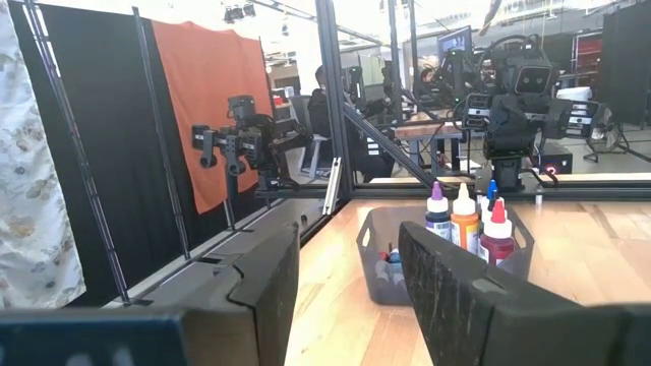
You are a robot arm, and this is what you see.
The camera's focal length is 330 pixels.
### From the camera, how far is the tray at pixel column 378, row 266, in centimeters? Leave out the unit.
38.2

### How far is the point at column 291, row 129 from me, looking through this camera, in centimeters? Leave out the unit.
96.4

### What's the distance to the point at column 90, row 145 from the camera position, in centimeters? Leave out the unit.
174.5

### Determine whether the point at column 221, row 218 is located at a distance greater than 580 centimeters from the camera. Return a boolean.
false

